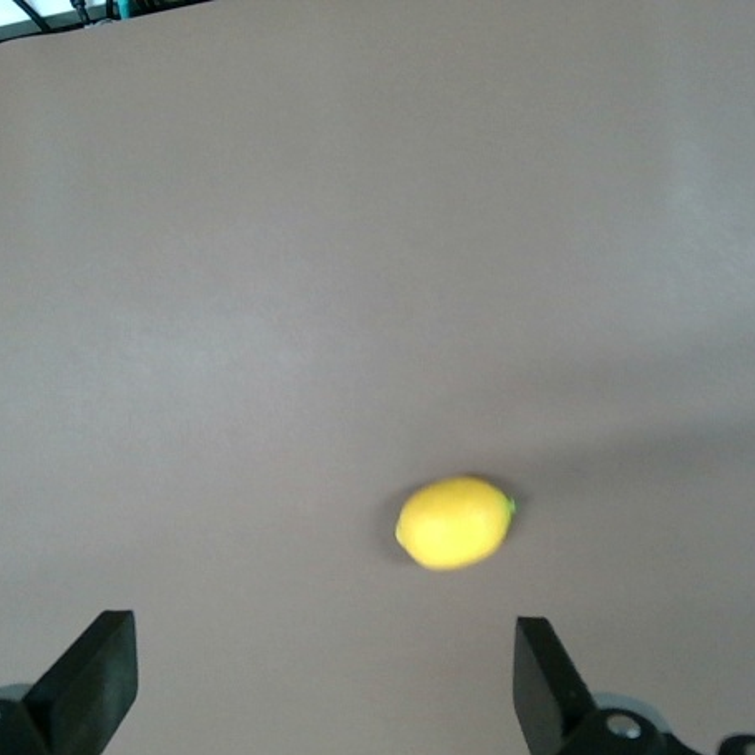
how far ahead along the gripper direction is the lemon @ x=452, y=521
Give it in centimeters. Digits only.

31.3

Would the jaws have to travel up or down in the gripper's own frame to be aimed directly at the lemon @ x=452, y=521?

down

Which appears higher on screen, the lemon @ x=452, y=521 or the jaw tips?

the lemon @ x=452, y=521

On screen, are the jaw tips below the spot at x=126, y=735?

no

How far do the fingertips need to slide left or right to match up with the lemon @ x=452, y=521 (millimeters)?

right 73

